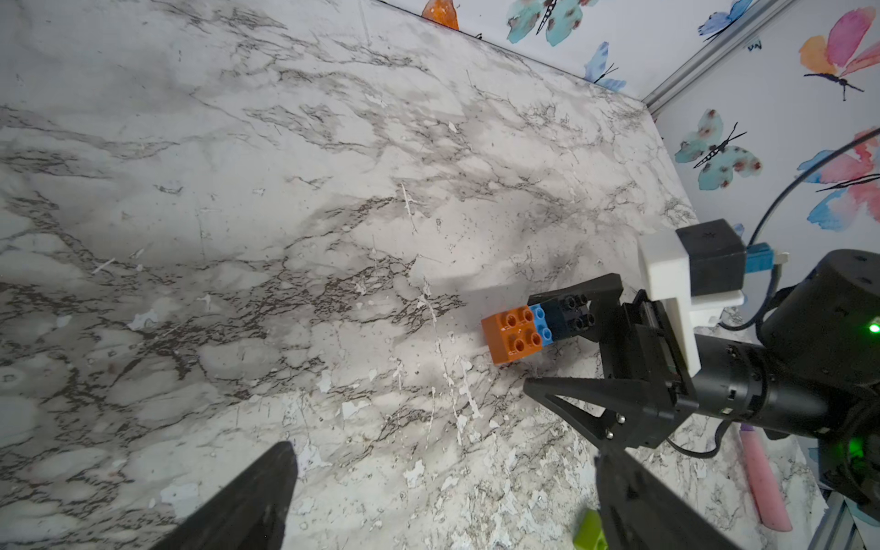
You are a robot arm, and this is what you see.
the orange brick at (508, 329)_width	3.7 centimeters
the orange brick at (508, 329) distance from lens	22.4 centimeters
